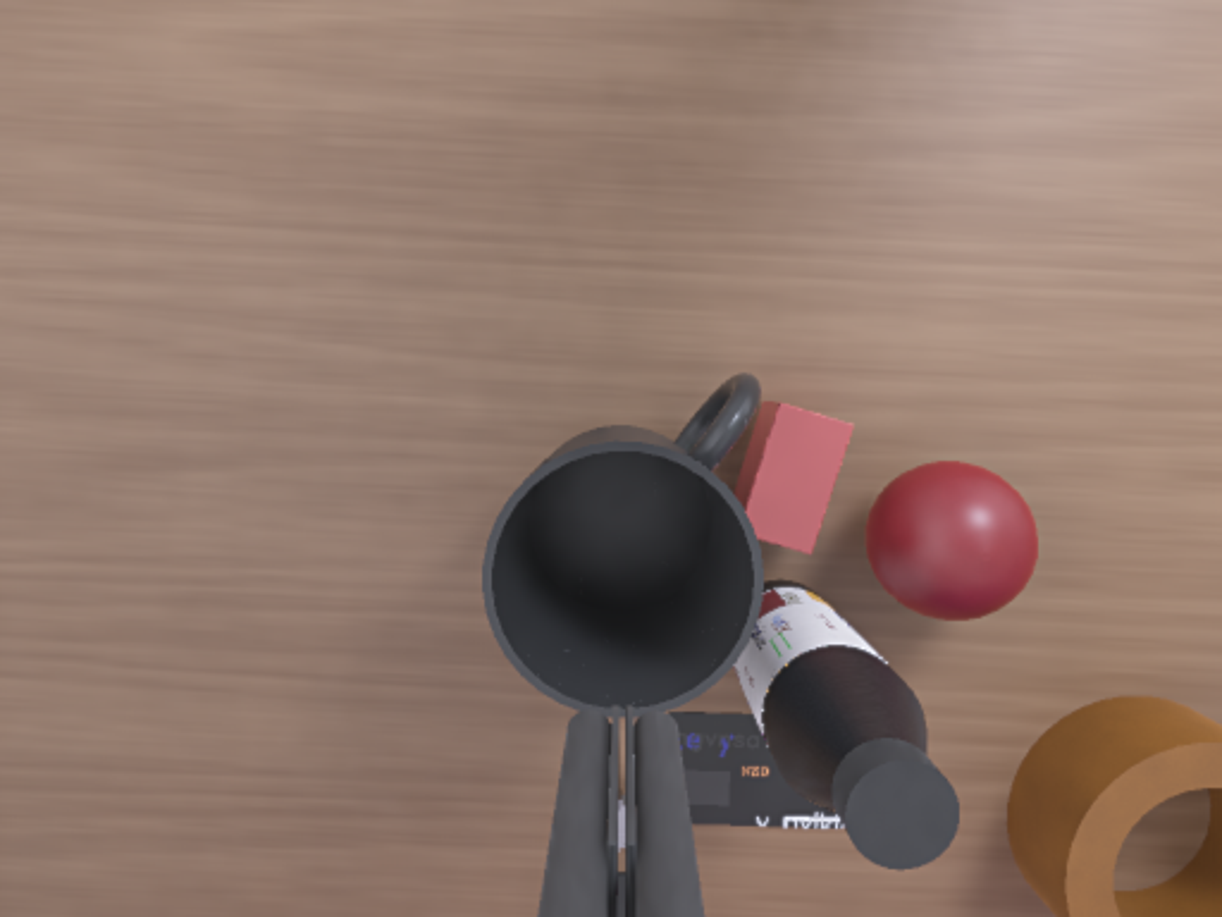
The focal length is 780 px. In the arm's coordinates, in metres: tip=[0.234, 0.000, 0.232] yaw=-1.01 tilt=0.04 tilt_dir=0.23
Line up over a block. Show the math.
Block: pixel (791, 474)
Where the gripper would land: (617, 518)
Offset right in the picture ≈ 0.069 m
Offset up in the picture ≈ 0.024 m
Picture right, in the arm's axes = (cos(yaw), sin(yaw)) = (cos(-1.01), sin(-1.01)) = (0.532, -0.847)
Picture up, in the arm's axes = (-sin(yaw), cos(yaw)) = (0.847, 0.532)
Move = offset right × picture right + offset up × picture up = 0.069 × (0.532, -0.847) + 0.024 × (0.847, 0.532) = (0.057, -0.046) m
Target = tip + move = (0.234, 0.000) + (0.057, -0.046) = (0.291, -0.046) m
Length of the move = √(0.057² + (-0.046)²) = 0.073 m
Lined up already (within 0.02 m)? 0.073 ≥ 0.02, so no
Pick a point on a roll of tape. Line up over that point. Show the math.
Roll of tape: pixel (1103, 796)
Where the gripper would land: (617, 518)
Offset right in the picture ≈ 0.196 m
Offset up in the picture ≈ -0.104 m
Picture right, in the arm's axes = (cos(yaw), sin(yaw)) = (cos(-1.01), sin(-1.01)) = (0.532, -0.847)
Picture up, in the arm's axes = (-sin(yaw), cos(yaw)) = (0.847, 0.532)
Move = offset right × picture right + offset up × picture up = 0.196 × (0.532, -0.847) + (-0.104) × (0.847, 0.532) = (0.016, -0.221) m
Target = tip + move = (0.234, 0.000) + (0.016, -0.221) = (0.250, -0.221) m
Length of the move = √(0.016² + (-0.221)²) = 0.222 m
Lined up already (within 0.02 m)? 0.222 ≥ 0.02, so no
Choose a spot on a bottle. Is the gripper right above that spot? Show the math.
Bottle: pixel (846, 729)
Where the gripper would land: (617, 518)
Offset right in the picture ≈ 0.066 m
Offset up in the picture ≈ -0.040 m
Picture right, in the arm's axes = (cos(yaw), sin(yaw)) = (cos(-1.01), sin(-1.01)) = (0.532, -0.847)
Picture up, in the arm's axes = (-sin(yaw), cos(yaw)) = (0.847, 0.532)
Move = offset right × picture right + offset up × picture up = 0.066 × (0.532, -0.847) + (-0.040) × (0.847, 0.532) = (0.001, -0.077) m
Target = tip + move = (0.234, 0.000) + (0.001, -0.077) = (0.235, -0.077) m
Length of the move = √(0.001² + (-0.077)²) = 0.077 m
Lined up (within 0.02 m)? 0.077 ≥ 0.02, so no
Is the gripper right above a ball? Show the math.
Ball: pixel (951, 540)
Where the gripper would land: (617, 518)
Offset right in the picture ≈ 0.124 m
Offset up in the picture ≈ 0.002 m
Picture right, in the arm's axes = (cos(yaw), sin(yaw)) = (cos(-1.01), sin(-1.01)) = (0.532, -0.847)
Picture up, in the arm's axes = (-sin(yaw), cos(yaw)) = (0.847, 0.532)
Move = offset right × picture right + offset up × picture up = 0.124 × (0.532, -0.847) + 0.002 × (0.847, 0.532) = (0.068, -0.104) m
Target = tip + move = (0.234, 0.000) + (0.068, -0.104) = (0.302, -0.104) m
Length of the move = √(0.068² + (-0.104)²) = 0.124 m
Lined up (within 0.02 m)? 0.124 ≥ 0.02, so no
